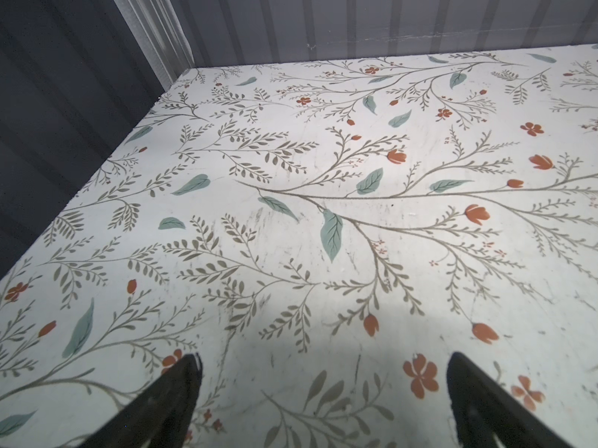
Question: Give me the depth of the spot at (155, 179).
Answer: 24.1 centimeters

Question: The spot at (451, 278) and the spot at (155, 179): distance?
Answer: 24.9 centimeters

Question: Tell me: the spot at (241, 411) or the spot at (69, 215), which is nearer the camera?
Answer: The spot at (241, 411)

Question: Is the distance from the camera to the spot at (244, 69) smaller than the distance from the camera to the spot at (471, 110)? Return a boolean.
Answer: False

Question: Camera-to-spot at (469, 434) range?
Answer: 7.7 centimeters

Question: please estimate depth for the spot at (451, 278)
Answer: 14.0 centimeters

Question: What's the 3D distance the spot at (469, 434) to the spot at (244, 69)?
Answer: 39.5 centimeters

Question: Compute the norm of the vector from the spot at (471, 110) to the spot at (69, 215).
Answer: 36.6 centimeters

